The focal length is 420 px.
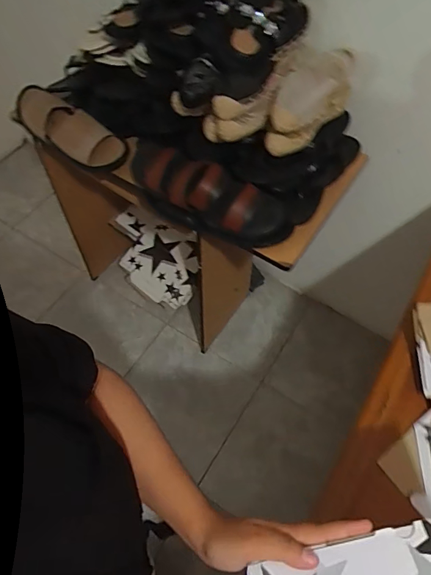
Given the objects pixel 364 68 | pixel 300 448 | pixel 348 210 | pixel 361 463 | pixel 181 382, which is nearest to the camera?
pixel 361 463

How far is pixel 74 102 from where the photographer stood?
3.276 ft

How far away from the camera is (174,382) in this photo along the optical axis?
59.50 inches

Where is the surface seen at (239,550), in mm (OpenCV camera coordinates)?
(20, 219, 352)

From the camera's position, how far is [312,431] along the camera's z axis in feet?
4.539

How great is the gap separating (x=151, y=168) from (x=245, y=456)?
947 mm

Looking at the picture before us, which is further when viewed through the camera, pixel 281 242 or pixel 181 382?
pixel 181 382

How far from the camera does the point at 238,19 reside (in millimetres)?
792

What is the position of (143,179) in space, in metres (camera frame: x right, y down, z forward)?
(-0.154, -0.232, 0.909)

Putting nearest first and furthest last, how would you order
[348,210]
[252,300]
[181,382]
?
1. [348,210]
2. [181,382]
3. [252,300]

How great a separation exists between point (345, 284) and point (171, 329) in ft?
2.303

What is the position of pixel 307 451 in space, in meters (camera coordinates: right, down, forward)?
(0.291, 0.519, 1.338)

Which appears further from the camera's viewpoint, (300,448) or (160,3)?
(300,448)

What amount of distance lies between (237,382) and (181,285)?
406 millimetres

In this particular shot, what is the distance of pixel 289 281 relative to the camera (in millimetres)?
1697

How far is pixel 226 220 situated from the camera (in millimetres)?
809

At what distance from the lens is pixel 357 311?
5.609 ft

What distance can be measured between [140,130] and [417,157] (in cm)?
66.8

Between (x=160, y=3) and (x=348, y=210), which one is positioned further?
(x=348, y=210)

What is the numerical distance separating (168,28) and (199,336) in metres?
1.026

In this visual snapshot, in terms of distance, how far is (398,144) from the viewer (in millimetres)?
1012

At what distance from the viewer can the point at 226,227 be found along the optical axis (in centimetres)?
82.2

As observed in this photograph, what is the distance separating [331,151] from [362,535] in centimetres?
75.9
